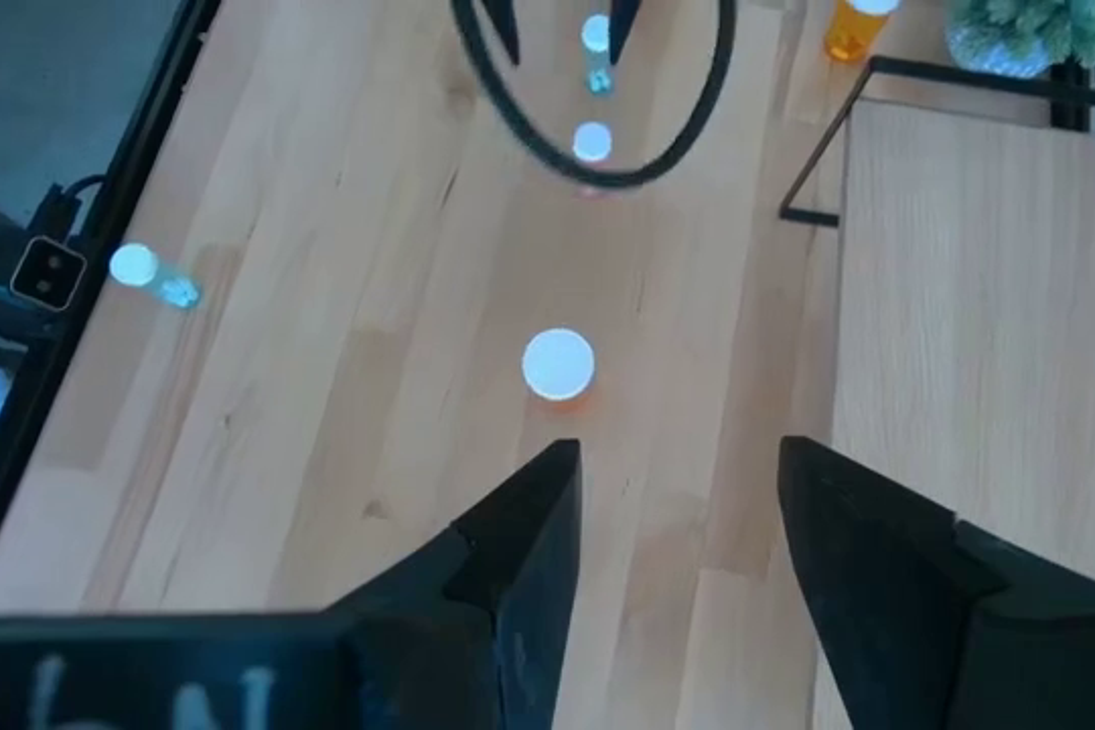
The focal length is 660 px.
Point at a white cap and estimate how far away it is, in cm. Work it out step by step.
Position in the image: (556, 355)
Edges: (522, 365), (593, 365)
Apparent size = 593 - 522 = 71 px
Actual size ≈ 4.5 cm
Distance from the camera = focal length * actual size / apparent size = 660 * 4.5 / 71 = 41.8 cm
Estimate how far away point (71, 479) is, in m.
0.45
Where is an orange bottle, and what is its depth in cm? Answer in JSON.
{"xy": [844, 41], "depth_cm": 54.8}
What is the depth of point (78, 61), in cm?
145.2
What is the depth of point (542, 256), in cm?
50.6
